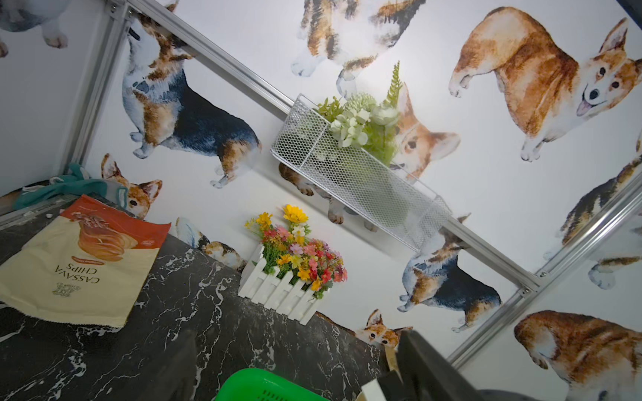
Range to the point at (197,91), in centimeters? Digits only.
53.9
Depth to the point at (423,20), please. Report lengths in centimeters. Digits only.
54.3
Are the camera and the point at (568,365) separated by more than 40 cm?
Yep
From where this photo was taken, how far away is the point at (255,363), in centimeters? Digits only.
48.1
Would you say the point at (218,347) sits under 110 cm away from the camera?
Yep
